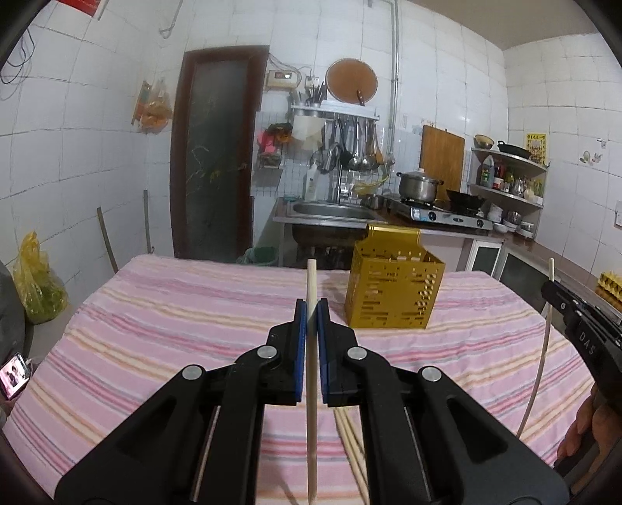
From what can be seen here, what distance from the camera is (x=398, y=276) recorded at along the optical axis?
362 mm

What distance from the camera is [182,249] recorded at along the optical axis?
5.635 ft

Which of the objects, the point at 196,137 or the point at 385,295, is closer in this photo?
the point at 385,295

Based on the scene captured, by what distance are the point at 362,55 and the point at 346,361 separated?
6.327ft

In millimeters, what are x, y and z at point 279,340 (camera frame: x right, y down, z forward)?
(-12, 34, 84)

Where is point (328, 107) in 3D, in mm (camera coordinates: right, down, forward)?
(114, -914, 1379)

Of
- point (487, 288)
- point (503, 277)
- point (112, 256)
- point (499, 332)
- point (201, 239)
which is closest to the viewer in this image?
point (499, 332)

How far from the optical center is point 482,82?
1.383 metres

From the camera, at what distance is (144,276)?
1.445ft

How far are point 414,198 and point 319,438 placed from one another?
136.0 centimetres

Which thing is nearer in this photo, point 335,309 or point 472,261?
point 335,309

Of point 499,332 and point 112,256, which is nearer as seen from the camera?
point 499,332

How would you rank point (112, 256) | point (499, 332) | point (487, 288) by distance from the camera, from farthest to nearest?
point (112, 256), point (487, 288), point (499, 332)

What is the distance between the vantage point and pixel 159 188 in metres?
1.520

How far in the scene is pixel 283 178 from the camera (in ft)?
5.178

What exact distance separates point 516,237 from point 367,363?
81.63 inches

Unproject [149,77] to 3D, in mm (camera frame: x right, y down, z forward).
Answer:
(-1195, -1264, 1127)

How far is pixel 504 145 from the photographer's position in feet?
4.362

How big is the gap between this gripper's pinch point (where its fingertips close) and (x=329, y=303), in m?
0.337

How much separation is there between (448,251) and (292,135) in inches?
46.75

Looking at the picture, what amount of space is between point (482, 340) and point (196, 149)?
1824 mm

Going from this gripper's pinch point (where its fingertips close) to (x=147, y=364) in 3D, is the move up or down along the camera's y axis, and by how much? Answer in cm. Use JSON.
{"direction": "down", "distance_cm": 12.4}

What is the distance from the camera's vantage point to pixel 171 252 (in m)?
1.703

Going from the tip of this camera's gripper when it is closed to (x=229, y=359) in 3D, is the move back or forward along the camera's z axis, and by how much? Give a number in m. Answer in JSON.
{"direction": "forward", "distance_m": 0.160}

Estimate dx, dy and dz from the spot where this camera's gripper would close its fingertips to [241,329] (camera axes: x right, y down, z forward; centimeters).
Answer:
(-10.9, 9.5, 22.5)

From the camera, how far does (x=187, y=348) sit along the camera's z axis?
0.291 metres

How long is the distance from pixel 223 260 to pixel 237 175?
654 mm
